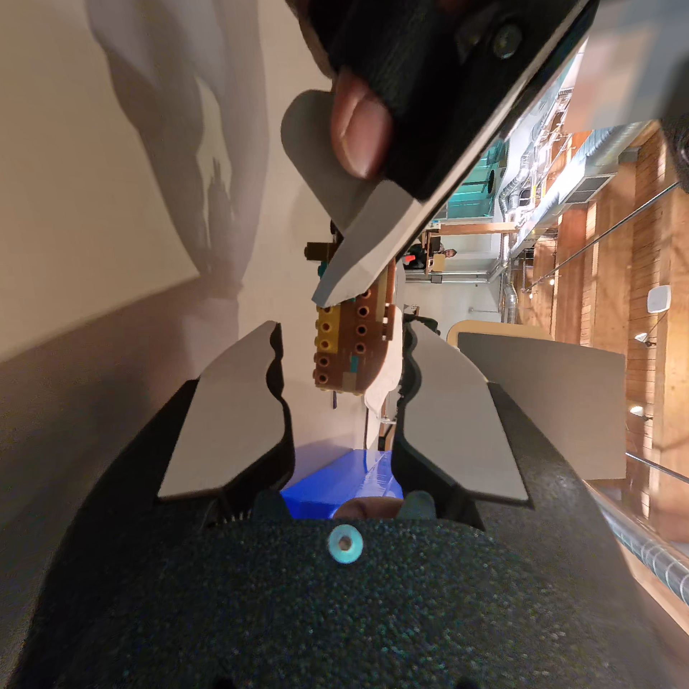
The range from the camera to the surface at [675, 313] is 269.4 centimetres.
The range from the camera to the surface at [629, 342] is 373.1 centimetres.
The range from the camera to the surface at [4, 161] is 6.9 centimetres.
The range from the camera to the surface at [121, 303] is 9.7 centimetres.
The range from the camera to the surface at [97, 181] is 8.7 centimetres.
